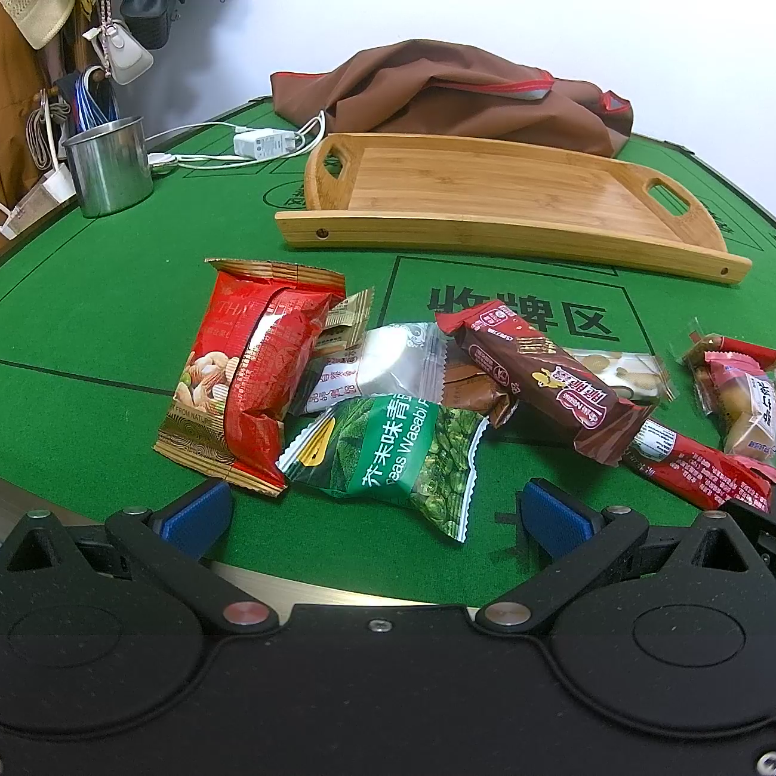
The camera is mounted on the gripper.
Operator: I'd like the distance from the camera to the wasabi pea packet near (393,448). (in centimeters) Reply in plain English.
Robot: The depth of the wasabi pea packet near (393,448) is 14.5 cm.
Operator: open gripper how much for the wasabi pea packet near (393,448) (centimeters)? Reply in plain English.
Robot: Measured across, the wasabi pea packet near (393,448) comes to 3.6 cm.
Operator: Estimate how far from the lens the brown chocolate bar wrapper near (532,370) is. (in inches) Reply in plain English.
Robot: Looking through the camera, the brown chocolate bar wrapper near (532,370) is about 6.1 in away.
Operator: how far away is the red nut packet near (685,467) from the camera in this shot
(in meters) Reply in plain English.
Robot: The camera is separated from the red nut packet near (685,467) by 0.146 m.
